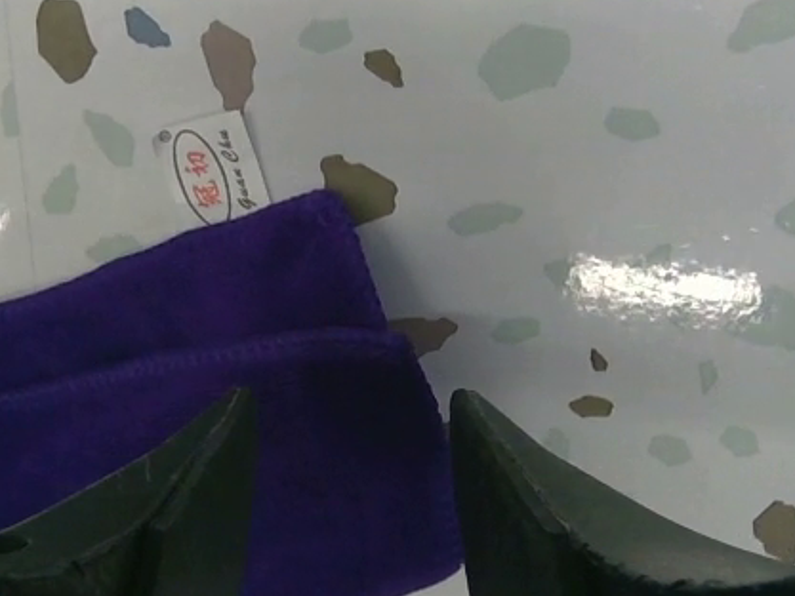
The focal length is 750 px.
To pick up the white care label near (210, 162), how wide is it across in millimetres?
23 mm
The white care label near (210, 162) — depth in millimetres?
180 mm
